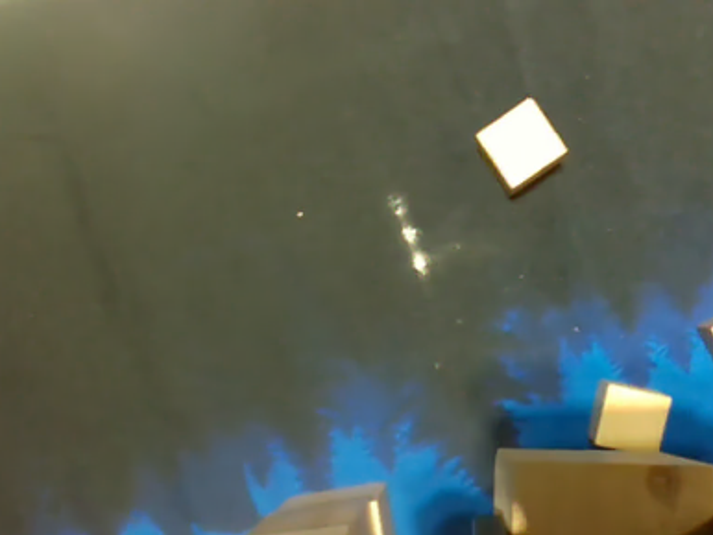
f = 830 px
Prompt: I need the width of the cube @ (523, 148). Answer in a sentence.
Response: The cube @ (523, 148) measures 0.03 m across.

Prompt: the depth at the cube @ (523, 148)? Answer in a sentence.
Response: Measured from the camera, the cube @ (523, 148) is 0.38 m away.

